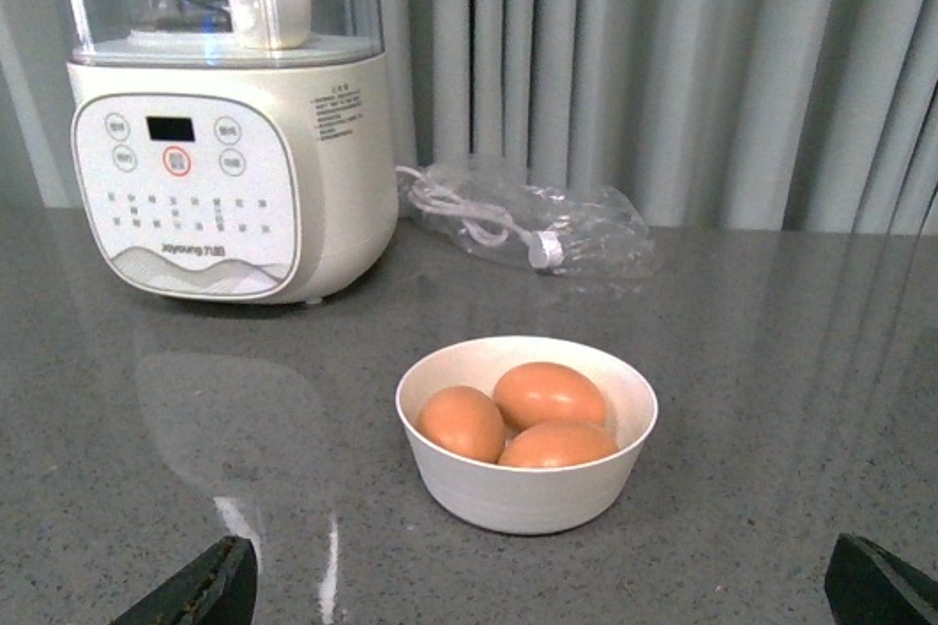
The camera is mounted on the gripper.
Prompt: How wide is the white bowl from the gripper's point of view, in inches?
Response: roughly 4.2 in

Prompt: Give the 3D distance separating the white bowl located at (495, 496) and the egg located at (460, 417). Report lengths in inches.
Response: roughly 1.7 in

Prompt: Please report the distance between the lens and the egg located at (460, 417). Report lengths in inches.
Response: roughly 12.4 in

